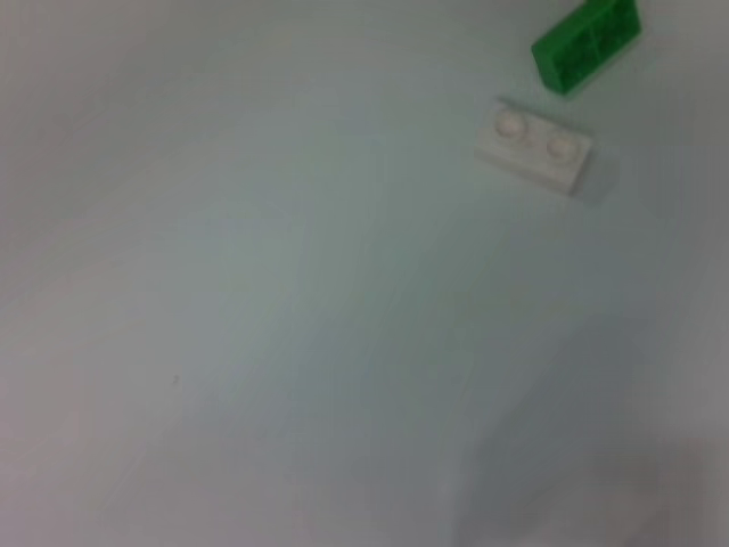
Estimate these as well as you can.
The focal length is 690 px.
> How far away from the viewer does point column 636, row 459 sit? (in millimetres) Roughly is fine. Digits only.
194
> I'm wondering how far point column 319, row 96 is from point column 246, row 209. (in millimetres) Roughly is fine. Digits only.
44
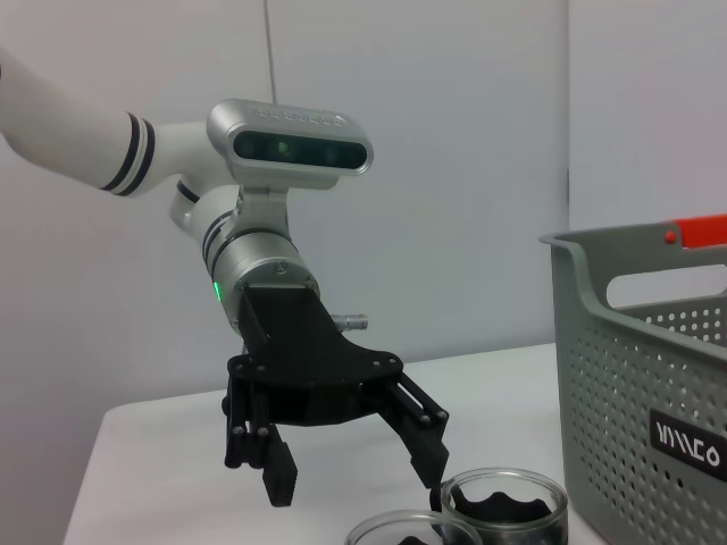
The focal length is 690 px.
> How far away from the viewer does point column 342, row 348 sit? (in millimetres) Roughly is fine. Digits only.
389
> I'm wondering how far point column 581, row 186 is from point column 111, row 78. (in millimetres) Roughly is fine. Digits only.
574
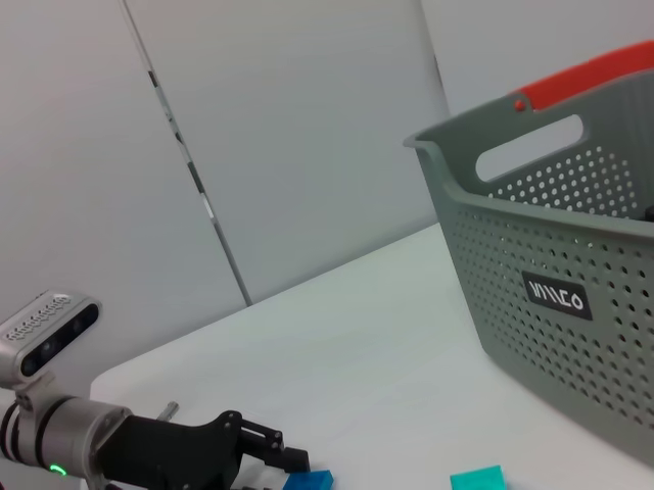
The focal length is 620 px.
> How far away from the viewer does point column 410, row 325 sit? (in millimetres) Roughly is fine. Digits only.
638
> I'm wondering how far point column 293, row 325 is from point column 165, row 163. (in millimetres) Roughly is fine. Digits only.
276
